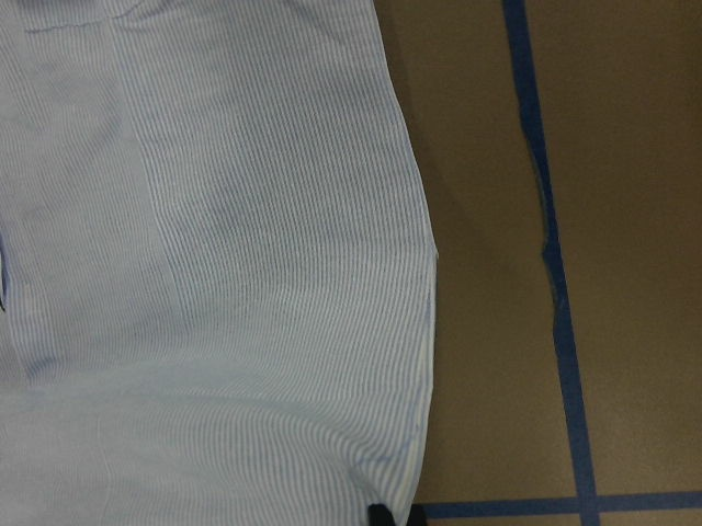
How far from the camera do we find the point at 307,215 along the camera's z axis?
276 millimetres

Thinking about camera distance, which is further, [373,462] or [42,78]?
[42,78]

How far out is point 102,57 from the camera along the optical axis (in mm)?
286

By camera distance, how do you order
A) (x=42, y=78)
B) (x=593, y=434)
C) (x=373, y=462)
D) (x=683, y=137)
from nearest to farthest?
(x=373, y=462)
(x=683, y=137)
(x=593, y=434)
(x=42, y=78)

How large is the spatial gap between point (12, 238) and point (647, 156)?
0.362 metres

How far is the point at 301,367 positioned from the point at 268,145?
120mm

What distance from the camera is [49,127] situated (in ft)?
0.984

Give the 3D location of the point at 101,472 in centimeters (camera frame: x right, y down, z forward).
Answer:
(-13.6, 11.5, 27.4)

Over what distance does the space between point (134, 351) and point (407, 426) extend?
18.4 cm

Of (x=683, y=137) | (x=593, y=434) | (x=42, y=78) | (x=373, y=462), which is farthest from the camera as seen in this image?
(x=42, y=78)

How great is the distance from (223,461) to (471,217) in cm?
16.8

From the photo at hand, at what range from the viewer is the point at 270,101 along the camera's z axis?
0.270 m

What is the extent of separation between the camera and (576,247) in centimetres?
24.9

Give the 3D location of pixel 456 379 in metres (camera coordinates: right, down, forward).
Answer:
(0.057, 0.064, 0.276)

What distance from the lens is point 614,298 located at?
0.250 metres

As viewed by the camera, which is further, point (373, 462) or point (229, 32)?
point (229, 32)

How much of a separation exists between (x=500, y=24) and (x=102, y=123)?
0.222 meters

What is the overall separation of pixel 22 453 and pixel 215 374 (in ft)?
0.448

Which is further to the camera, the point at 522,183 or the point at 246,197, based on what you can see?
the point at 246,197

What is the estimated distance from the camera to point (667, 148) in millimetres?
233

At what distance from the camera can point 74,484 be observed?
0.913 feet

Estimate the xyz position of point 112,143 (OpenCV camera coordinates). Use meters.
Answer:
(-0.138, -0.068, 0.290)

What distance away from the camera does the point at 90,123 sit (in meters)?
0.292
